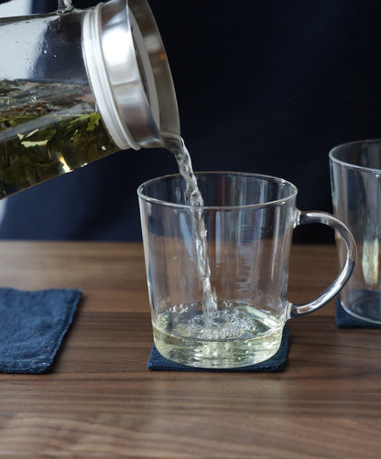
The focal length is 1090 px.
The mug handle is roughly 1.5 in across.
From the viewpoint of this photo, the blue fabric coaster near [256, 368] is 22.7 in away.
The physical length of the mug rim near [220, 208] comes to roughly 3.3 in.
As far as I can tell, the mug handle is 23.2 in from the camera.
The distance from the camera to the clear glass mug near [228, 265] is 22.6 in.
